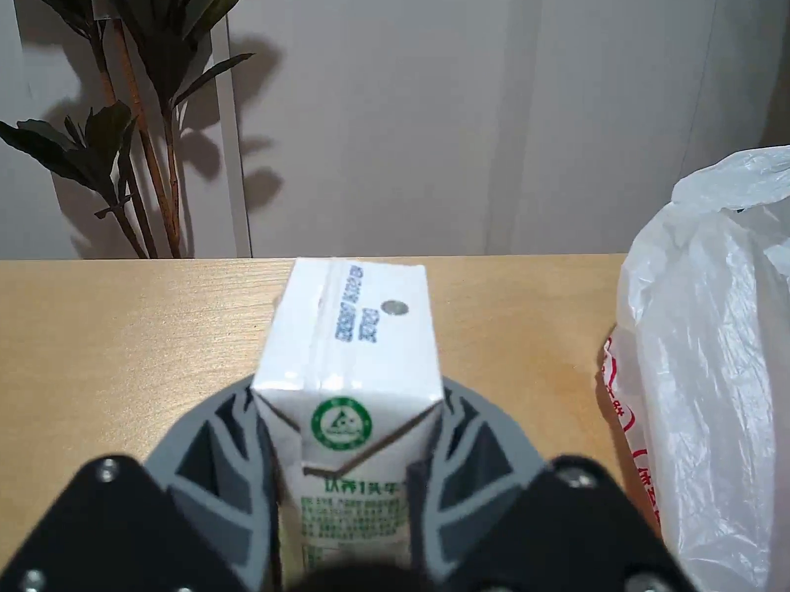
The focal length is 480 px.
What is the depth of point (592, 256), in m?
0.37
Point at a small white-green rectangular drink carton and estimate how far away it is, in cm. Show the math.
Position in the image: (335, 444)
Opposite edges: (267, 425), (442, 398)
Size in the image = √((442 − 267)² + (425 − 398)²) = 177 px
Actual size ≈ 3.7 cm
Distance = focal length × actual size / size in the image = 480 × 3.7 / 177 = 10.0 cm
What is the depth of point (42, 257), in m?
1.54
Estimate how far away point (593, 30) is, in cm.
114.4
